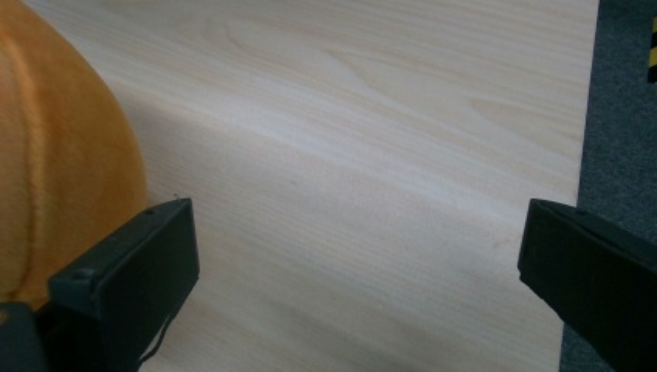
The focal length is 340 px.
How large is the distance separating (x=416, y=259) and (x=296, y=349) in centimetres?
6.0

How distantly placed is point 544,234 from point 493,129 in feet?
0.354

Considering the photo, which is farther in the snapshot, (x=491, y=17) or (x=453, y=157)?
(x=491, y=17)

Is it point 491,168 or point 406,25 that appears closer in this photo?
point 491,168

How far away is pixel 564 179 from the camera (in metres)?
0.160

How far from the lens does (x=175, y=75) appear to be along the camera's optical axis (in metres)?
0.193

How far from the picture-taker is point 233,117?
0.585 feet

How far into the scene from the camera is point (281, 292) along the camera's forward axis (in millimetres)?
137

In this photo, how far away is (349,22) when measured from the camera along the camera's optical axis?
0.212m

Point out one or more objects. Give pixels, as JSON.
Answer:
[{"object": "plush toy", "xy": [62, 155]}]

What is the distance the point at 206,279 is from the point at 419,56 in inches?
6.52

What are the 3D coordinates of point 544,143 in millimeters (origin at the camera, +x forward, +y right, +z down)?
(169, 110, -21)

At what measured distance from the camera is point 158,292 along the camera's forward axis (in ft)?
0.233

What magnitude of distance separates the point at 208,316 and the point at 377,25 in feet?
0.618

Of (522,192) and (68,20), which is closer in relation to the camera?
(522,192)

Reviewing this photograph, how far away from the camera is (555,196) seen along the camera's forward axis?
6.14 inches

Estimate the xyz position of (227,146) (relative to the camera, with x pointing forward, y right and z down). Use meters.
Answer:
(0.170, -0.051, -0.020)

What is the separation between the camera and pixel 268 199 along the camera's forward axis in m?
0.156
